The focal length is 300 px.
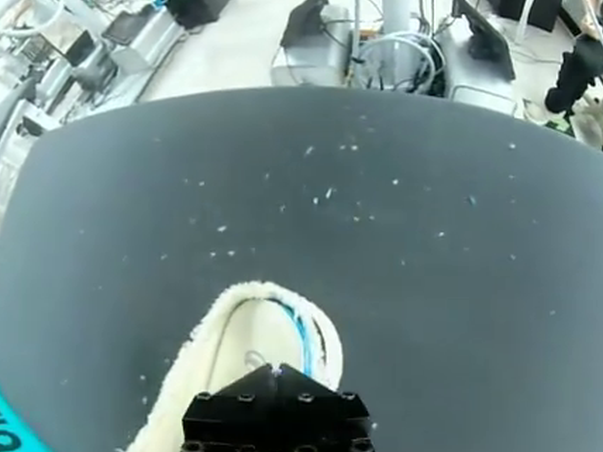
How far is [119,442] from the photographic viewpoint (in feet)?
0.523

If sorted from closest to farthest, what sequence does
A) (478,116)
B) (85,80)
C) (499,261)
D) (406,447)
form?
(406,447)
(499,261)
(478,116)
(85,80)

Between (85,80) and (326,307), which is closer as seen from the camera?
(326,307)

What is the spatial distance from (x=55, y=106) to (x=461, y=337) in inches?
129.85

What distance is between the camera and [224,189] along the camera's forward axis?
0.693 ft

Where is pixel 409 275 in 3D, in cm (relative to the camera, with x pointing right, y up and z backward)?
(6.3, -2.7, -16.4)

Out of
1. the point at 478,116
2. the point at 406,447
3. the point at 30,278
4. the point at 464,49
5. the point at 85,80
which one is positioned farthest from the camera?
the point at 85,80

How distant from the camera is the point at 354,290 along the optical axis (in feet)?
0.551

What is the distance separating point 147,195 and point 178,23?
83.59 inches

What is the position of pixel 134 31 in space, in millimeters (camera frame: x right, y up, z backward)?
(-956, 1227, -1305)

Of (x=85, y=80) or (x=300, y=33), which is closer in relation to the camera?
(x=300, y=33)

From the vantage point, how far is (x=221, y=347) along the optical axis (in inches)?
5.11

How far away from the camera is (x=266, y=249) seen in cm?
18.8

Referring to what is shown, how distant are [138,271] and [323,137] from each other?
173 mm

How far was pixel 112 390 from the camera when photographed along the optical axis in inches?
6.95

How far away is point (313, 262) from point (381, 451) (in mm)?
123

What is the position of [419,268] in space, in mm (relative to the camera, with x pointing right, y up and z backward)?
(69, -23, -164)

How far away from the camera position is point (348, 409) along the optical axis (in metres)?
0.081

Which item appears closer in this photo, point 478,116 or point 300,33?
point 478,116

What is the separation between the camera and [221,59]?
4.740 ft

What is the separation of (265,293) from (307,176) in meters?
0.094

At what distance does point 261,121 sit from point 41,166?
1.221 feet

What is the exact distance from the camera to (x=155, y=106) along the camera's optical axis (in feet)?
0.894
